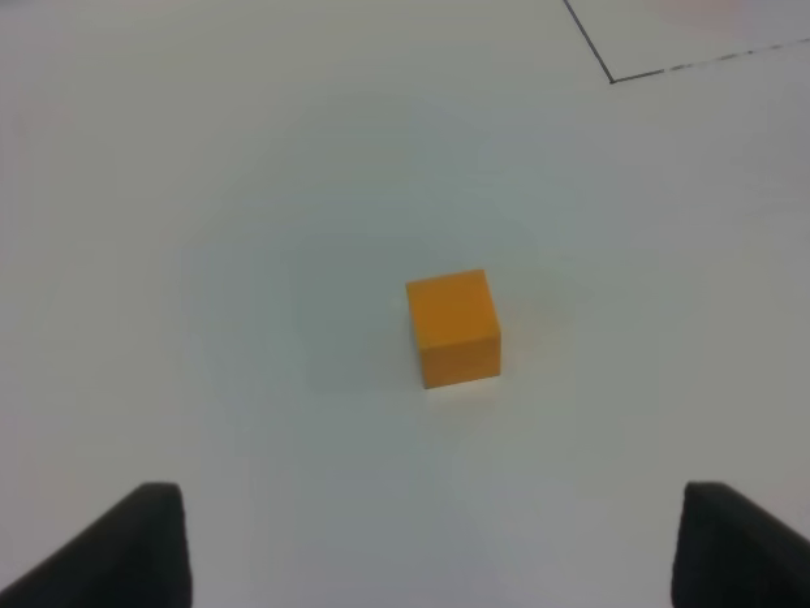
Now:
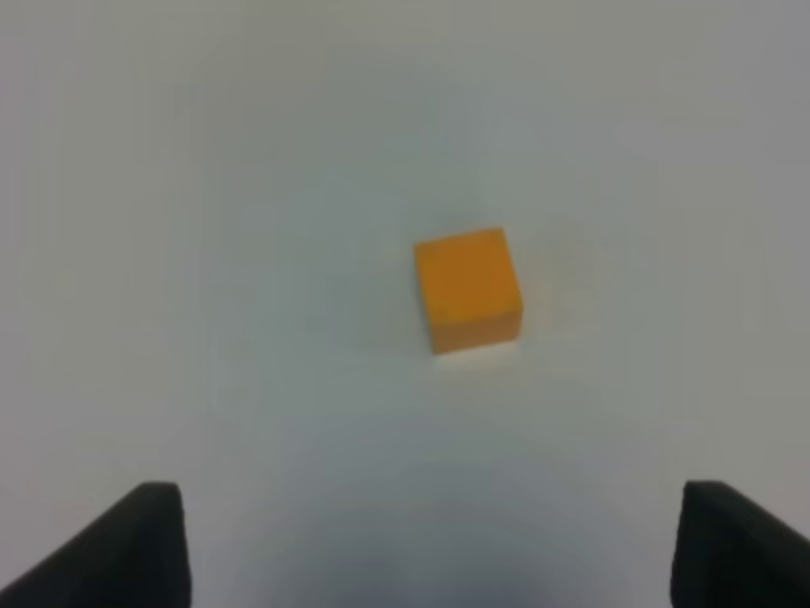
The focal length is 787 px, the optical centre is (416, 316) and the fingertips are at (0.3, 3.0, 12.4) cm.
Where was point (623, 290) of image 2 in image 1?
[593, 330]
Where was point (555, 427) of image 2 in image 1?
[536, 448]
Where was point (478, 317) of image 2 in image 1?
[460, 340]
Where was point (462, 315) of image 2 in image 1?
[445, 339]
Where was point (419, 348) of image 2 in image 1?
[411, 384]
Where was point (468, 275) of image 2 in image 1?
[450, 305]
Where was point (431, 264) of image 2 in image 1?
[421, 299]
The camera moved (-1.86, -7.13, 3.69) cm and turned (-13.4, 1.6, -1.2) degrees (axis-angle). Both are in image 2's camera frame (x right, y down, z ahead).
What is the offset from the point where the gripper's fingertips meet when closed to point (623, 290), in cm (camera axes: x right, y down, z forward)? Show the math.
Match in image 1: (593, 330)
Lens distortion: small
With the camera's turn undone = (593, 330) rotated by (13.4, -1.6, 1.2) degrees = (575, 147)
Parallax in y = 147 - 290 = -143 px
Pixels from centre = 147 - 316 = -169 px
Depth = (focal length · move down - pixels from centre · move ahead) / parallax = (787 · (-7.13) - (-169) · 3.69) / (-143) = (-5611.31 - (-623.61)) / (-143) = -4987.7 / (-143) = 34.9 cm
Right of the camera = (x - centre x) · depth / focal length = (623 - 416) · 34.9 / 787 = 9.2 cm
Down from the camera = (y - centre y) · depth / focal length = (290 - 316) · 34.9 / 787 = -1.2 cm
From the fingertips = (right, down, depth) - fingertips = (9.2, -1.2, 34.9) - (0.3, 3.0, 12.4) = (8.9, -4.2, 22.5) cm
Between the fingers? no
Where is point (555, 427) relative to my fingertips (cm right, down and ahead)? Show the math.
Match in image 1: (536, 448)
Lens distortion: small
With the camera's turn undone = (536, 448) rotated by (13.4, -1.6, 1.2) degrees = (511, 265)
Parallax in y = 265 - 427 = -162 px
Pixels from centre = 265 - 316 = -51 px
Depth = (focal length · move down - pixels from centre · move ahead) / parallax = (787 · (-7.13) - (-51) · 3.69) / (-162) = (-5611.31 - (-188.19)) / (-162) = -5423.12 / (-162) = 33.5 cm
Right of the camera = (x - centre x) · depth / focal length = (555 - 416) · 33.5 / 787 = 5.9 cm
Down from the camera = (y - centre y) · depth / focal length = (427 - 316) · 33.5 / 787 = 4.7 cm
From the fingertips = (right, down, depth) - fingertips = (5.9, 4.7, 33.5) - (0.3, 3.0, 12.4) = (5.6, 1.7, 21.1) cm
Between the fingers? no
